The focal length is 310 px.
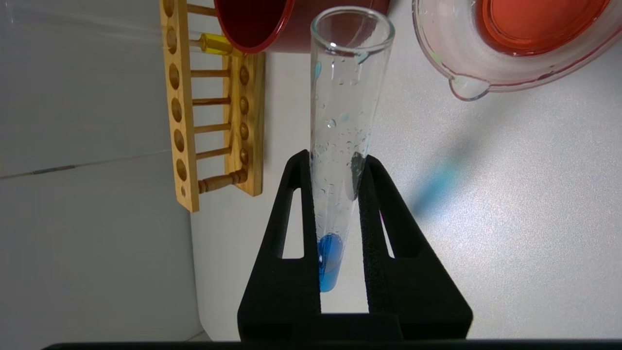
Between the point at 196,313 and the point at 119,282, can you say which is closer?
the point at 119,282

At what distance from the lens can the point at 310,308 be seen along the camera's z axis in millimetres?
70

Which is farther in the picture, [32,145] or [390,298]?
[32,145]

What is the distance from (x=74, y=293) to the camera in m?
0.478

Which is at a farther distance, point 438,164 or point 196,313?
point 196,313

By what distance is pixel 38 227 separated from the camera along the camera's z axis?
0.423 metres

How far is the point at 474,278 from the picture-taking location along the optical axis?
204 mm

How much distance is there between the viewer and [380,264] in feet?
0.263

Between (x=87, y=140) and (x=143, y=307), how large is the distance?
323 millimetres

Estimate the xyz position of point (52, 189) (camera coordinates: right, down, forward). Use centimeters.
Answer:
(-34.6, 2.3, 42.1)

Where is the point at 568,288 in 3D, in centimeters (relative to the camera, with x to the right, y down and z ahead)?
(14.0, 6.2, 16.7)

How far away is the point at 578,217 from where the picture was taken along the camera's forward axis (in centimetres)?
15.7

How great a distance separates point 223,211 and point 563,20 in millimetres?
422

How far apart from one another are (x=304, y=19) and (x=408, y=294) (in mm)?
146

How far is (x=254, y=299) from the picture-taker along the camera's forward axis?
0.238 ft

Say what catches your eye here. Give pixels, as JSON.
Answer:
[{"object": "blue tube", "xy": [342, 121]}, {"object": "blue-pigment tube", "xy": [342, 146]}]

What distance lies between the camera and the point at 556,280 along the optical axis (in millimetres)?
170
